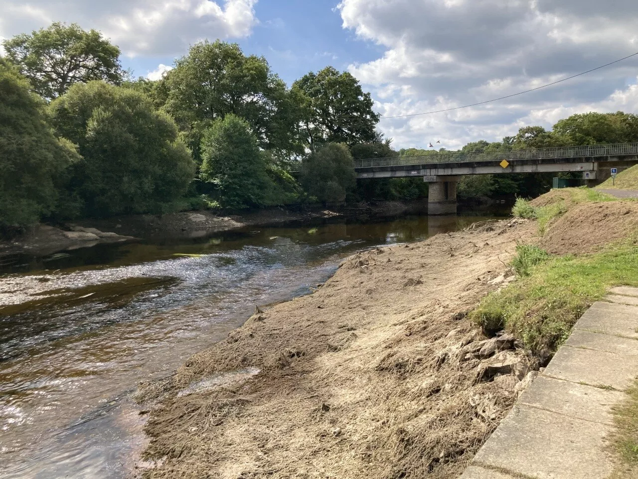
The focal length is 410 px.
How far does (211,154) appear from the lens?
46.8 meters

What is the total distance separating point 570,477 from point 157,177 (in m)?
40.5

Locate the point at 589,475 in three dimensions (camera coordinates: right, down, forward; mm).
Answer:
(1914, 1671, 2918)

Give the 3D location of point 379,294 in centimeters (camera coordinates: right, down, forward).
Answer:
(183, 167, 1248)

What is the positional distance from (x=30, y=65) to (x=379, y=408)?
183 ft

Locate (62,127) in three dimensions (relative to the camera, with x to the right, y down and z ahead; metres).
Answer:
(-21.99, -9.54, 35.28)

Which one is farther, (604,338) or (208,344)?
(208,344)

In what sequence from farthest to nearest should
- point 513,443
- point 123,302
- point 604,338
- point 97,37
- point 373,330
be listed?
1. point 97,37
2. point 123,302
3. point 373,330
4. point 604,338
5. point 513,443

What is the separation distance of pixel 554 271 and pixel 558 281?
3.25 feet

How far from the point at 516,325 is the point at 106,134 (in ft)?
122

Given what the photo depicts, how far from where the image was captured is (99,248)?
28.7 metres

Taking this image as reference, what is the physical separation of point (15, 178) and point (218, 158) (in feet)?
70.3

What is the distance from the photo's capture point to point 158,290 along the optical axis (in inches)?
658

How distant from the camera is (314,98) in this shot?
71125 mm

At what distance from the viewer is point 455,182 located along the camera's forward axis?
65062 mm

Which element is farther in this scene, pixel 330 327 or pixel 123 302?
pixel 123 302

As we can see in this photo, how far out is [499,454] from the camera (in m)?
3.18

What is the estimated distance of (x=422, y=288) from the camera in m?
12.6

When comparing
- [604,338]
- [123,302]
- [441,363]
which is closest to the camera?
[604,338]

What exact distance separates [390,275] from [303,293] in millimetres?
3350

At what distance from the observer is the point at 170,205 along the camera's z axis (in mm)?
40469

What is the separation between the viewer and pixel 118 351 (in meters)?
10.5

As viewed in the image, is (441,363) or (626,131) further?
(626,131)
